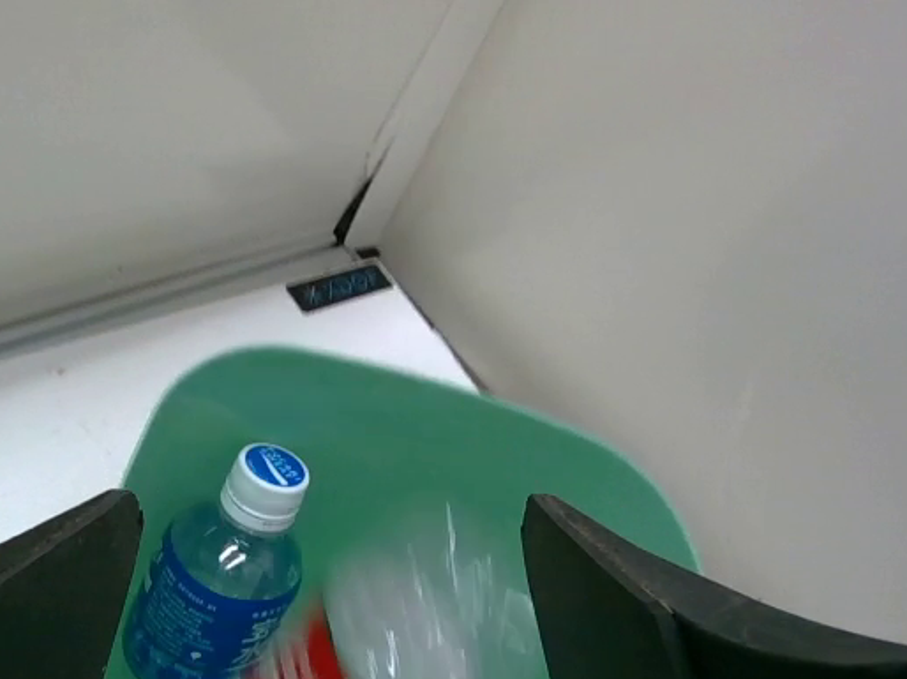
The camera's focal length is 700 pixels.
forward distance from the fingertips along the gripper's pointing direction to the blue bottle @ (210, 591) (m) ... 0.032
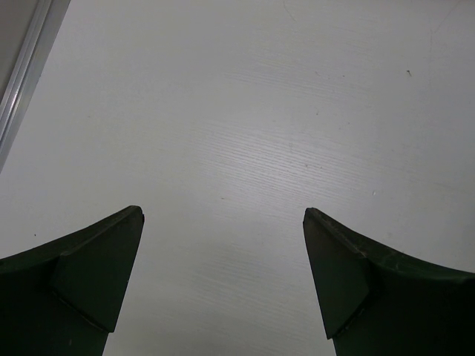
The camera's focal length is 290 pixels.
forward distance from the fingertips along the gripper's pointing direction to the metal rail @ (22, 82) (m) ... 0.292
